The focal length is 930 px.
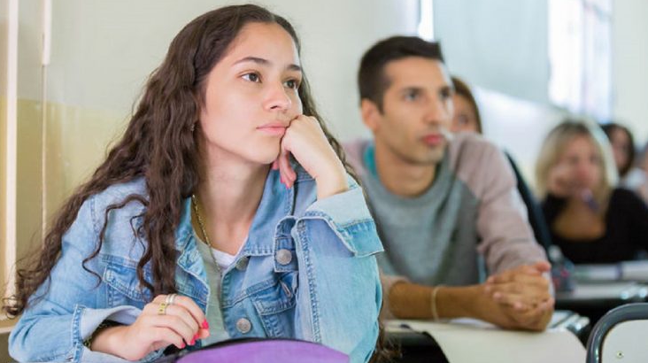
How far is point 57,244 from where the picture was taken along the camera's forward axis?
1.61 meters

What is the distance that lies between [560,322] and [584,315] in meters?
0.58

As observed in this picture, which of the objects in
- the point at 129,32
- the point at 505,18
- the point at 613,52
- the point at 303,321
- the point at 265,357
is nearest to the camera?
the point at 265,357

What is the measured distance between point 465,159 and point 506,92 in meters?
2.01

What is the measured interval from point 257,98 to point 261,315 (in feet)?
1.26

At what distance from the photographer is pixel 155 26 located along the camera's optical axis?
2077 mm

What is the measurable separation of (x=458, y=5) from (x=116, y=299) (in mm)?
2597

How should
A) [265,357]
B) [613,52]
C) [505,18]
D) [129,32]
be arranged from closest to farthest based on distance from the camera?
[265,357]
[129,32]
[505,18]
[613,52]

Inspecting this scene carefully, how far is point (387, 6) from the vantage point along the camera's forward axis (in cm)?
325

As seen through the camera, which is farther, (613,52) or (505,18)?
(613,52)

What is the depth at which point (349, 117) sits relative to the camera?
3096 mm

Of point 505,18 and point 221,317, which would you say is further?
point 505,18

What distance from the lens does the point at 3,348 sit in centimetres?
177

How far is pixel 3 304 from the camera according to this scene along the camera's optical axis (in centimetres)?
179

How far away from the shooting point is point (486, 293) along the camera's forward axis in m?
2.21

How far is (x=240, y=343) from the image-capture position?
1.16 meters

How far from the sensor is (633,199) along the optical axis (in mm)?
4415

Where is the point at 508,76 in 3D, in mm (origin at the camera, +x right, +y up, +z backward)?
(918, 522, -4620)

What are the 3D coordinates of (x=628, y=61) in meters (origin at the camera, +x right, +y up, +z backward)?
(2.38, 0.94, -7.25)

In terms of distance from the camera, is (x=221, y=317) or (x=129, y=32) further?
(x=129, y=32)

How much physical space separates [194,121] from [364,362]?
0.53 metres

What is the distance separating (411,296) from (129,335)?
1082 millimetres

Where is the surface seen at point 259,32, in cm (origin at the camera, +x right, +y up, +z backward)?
(-12, 27, -171)
